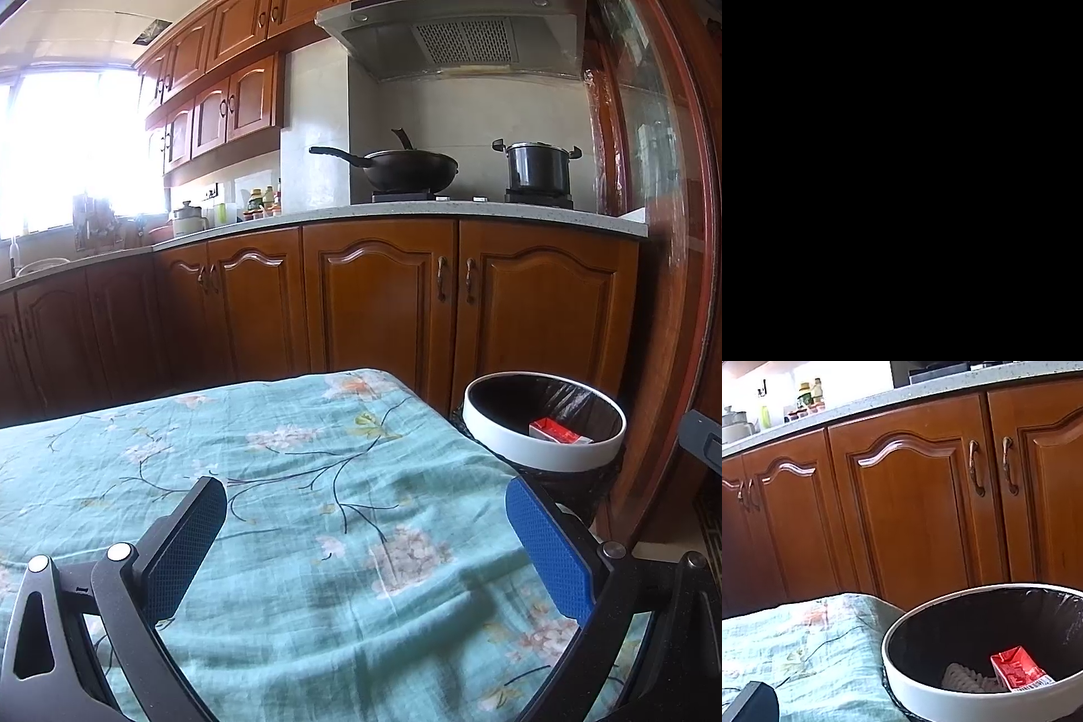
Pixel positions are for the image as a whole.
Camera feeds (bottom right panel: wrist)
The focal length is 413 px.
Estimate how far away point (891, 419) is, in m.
0.842
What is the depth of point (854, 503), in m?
0.975
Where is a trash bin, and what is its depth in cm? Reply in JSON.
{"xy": [999, 701], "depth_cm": 24.8}
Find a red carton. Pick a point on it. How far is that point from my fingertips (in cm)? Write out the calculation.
Where the fingertips would meet: pixel (951, 678), depth ≈ 12.9 cm
Red carton: pixel (1019, 668), depth ≈ 32.9 cm
Forward = object depth - fingertip depth = 32.9 - 12.9 = 20.0 cm
Right of the fingertips ≈ 5.7 cm
Down from the fingertips ≈ 4.9 cm
Total distance = √(forward² + right² + down²) = √(20.0² + 5.7² + 4.9²) = 21.4 cm
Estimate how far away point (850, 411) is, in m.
0.880
